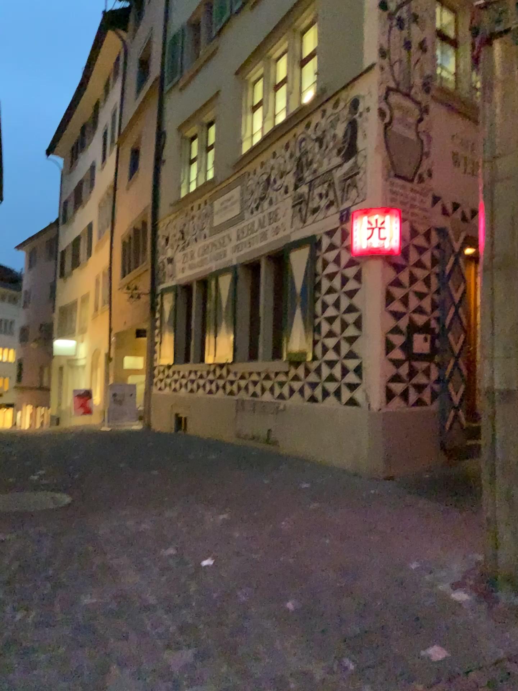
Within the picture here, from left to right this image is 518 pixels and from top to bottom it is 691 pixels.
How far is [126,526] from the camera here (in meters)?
4.13

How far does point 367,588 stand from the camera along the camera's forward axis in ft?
10.4

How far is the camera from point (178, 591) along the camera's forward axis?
3.10m

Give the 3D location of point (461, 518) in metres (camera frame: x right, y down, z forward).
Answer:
(1.54, 1.37, 4.34)

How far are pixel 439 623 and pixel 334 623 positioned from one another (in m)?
0.52

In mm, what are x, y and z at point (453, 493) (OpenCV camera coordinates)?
(1691, 1350, 4945)

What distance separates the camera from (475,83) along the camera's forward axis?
3.52 metres

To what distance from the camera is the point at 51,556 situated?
351cm

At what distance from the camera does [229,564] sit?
3502 mm

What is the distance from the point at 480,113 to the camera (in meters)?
3.51

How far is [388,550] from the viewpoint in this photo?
3.73 m

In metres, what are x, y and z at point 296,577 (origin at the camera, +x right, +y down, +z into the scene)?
(0.23, 1.39, 3.32)

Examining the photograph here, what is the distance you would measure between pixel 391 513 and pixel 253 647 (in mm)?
2226

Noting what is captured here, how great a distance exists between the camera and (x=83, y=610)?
283 centimetres
